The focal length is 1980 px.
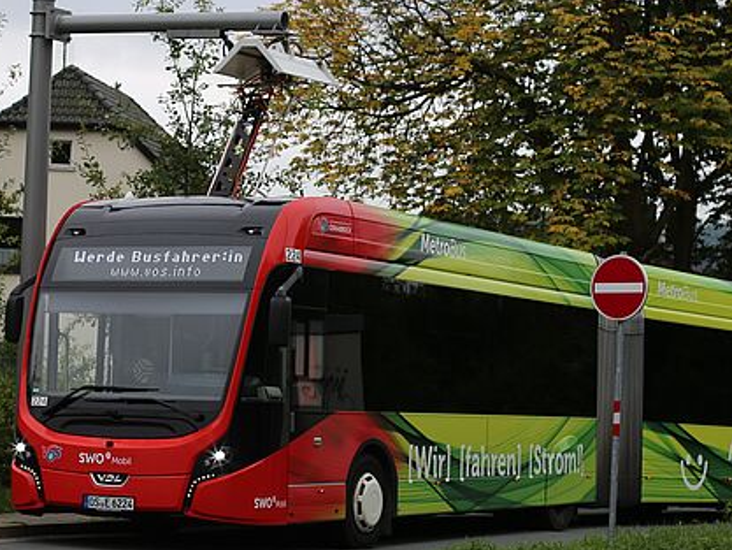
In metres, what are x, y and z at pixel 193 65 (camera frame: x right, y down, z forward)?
(-2.28, -2.76, 26.15)

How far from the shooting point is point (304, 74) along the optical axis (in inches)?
944

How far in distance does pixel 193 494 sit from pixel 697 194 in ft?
72.9

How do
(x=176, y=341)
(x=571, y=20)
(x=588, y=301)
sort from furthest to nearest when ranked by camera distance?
1. (x=571, y=20)
2. (x=588, y=301)
3. (x=176, y=341)

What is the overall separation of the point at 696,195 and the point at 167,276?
21.4m

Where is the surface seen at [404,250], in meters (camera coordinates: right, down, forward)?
(0.39, -0.25, 19.93)

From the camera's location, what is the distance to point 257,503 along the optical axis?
17265 mm

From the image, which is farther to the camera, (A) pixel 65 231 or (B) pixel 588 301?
(B) pixel 588 301

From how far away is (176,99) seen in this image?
85.8ft

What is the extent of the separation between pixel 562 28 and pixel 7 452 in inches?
626

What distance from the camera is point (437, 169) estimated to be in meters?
36.0

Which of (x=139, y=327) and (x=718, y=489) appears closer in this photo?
(x=139, y=327)

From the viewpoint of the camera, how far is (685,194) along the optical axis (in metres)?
35.3

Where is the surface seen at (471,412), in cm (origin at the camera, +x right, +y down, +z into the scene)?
(113, 147, 2118)

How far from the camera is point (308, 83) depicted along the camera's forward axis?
37584 millimetres

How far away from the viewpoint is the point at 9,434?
70.2 ft

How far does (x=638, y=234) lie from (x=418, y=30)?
558cm

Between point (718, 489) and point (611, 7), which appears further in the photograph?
point (611, 7)

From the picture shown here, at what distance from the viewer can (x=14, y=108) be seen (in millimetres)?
61502

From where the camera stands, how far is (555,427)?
75.5ft

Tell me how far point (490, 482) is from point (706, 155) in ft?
51.5

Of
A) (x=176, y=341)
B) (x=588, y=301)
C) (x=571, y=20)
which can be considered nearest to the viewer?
(x=176, y=341)

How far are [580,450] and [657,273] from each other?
2876mm
